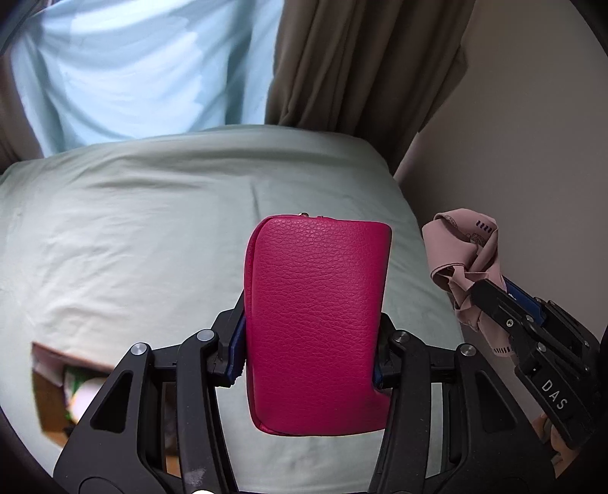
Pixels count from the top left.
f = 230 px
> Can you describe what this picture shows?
Two black grippers hold a magenta pouch and a crumpled pink item over a surface covered in a pale sheet, with dark curtains behind and an open box at the lower left.
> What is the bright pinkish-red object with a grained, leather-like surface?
A pouch
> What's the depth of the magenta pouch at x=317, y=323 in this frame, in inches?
~3.0 in
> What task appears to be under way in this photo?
Picking up and handling items
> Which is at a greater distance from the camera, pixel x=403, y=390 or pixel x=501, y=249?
Pixel x=501, y=249
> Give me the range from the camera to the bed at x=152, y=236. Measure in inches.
~15.4 in
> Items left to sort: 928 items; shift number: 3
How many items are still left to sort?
928 items
